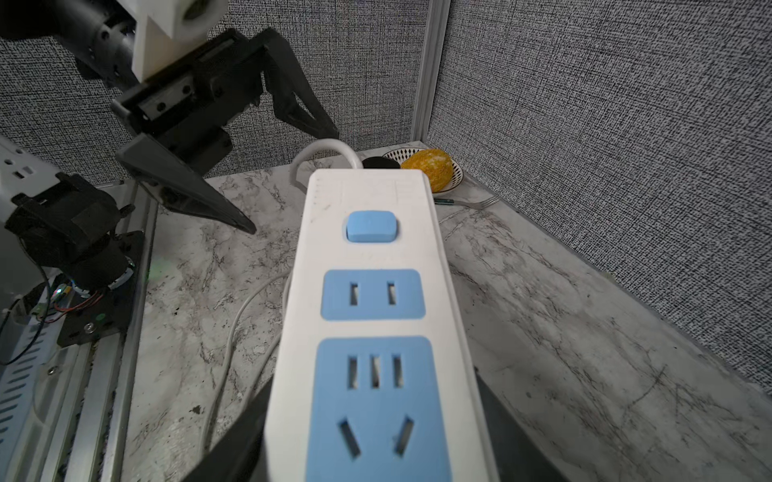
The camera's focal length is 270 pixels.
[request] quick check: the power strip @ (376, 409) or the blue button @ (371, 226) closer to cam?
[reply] Should be the power strip.
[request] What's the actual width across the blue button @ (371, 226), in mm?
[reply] It's about 13 mm across.
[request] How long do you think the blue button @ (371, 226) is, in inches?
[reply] 0.8 in or so.
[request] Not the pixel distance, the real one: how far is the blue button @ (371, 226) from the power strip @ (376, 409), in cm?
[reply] Around 6.1 cm, point to point.
